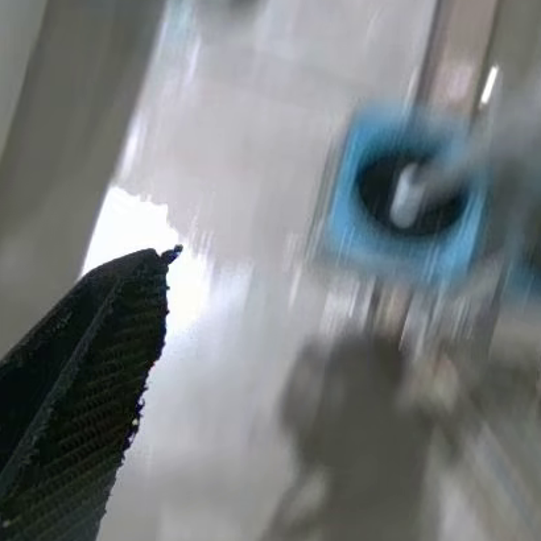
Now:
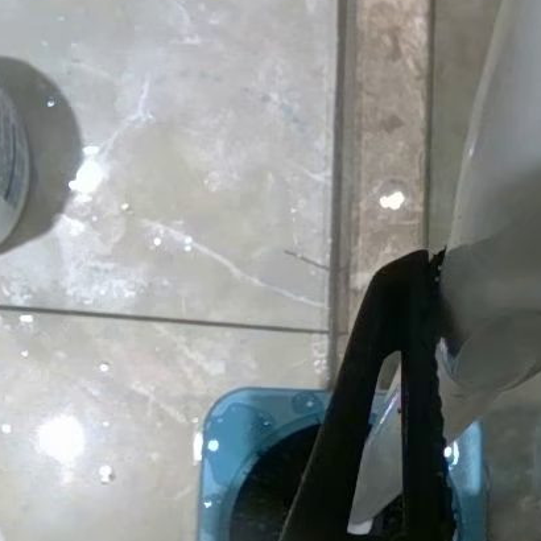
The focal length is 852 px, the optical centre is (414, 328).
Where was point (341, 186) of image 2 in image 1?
[439, 13]
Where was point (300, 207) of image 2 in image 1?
[410, 26]
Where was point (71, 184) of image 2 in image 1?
out of view
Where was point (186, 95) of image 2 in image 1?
out of view
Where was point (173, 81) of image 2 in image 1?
out of view
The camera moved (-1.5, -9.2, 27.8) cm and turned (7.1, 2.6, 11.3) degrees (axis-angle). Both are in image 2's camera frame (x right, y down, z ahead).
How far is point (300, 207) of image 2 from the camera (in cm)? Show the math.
Match in image 1: (410, 26)
Lens distortion: small
With the camera's turn undone = (410, 26) rotated by (-7.1, -2.6, -11.3) degrees = (325, 149)
Shift in y = 149 - 207 = -58 px
Pixels from centre = 149 - 328 = -179 px
Depth = (focal length * move down - pixels from centre * move ahead) / shift = (852 * (-9.2) - (-179) * 27.8) / (-58) = (-7838.4 - (-4976.2)) / (-58) = -2862.2 / (-58) = 49.3 cm
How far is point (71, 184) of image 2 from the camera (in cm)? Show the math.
Match in image 1: out of view, so can't triangulate
Depth by eye: about 46.0 cm
